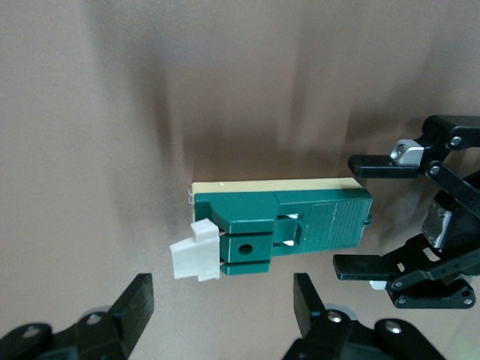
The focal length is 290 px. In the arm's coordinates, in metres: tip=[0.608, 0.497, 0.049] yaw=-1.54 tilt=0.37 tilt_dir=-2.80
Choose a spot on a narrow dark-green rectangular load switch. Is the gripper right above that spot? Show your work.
Narrow dark-green rectangular load switch: pixel (267, 219)
Going straight down, the gripper lands at: (221, 273)
Error right in the picture ≈ 0.027 m
Error up in the picture ≈ 0.033 m
Picture right, in the arm's axes = (cos(yaw), sin(yaw)) = (cos(-1.54), sin(-1.54)) = (0.031, -1.000)
Picture up, in the arm's axes = (-sin(yaw), cos(yaw)) = (1.000, 0.031)
Move = error right * picture right + error up * picture up = 0.027 * (0.031, -1.000) + 0.033 * (1.000, 0.031) = (0.034, -0.026) m
Target = tip + move = (0.608, 0.497) + (0.034, -0.026) = (0.642, 0.471) m
Length of the move = sqrt(0.034^2 + (-0.026)^2) = 0.043 m
Lined up (within 0.02 m)? 0.043 >= 0.02, so no
